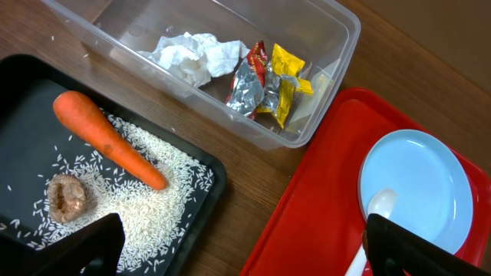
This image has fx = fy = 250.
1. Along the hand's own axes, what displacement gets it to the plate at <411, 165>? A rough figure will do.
In gripper coordinates, the offset from the fingertips to the plate at <411, 165> is 25 centimeters to the right, 13 centimeters down and 25 centimeters forward.
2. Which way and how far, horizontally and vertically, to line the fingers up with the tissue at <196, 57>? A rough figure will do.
Getting the TCP in line with the tissue at <196, 57> takes 6 centimeters to the left and 3 centimeters up.
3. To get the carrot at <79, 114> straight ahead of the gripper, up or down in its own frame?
For pointing at the carrot at <79, 114>, the required vertical shift in the gripper's frame is down.
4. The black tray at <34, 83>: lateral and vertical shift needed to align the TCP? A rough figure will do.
Aiming the tool tip at the black tray at <34, 83> without moving forward requires 25 centimeters to the left and 0 centimeters up.
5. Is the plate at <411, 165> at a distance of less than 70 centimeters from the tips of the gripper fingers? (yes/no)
yes
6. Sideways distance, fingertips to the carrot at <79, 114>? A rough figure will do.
The arm's lateral step to align the jaws with the carrot at <79, 114> is 18 centimeters to the left.
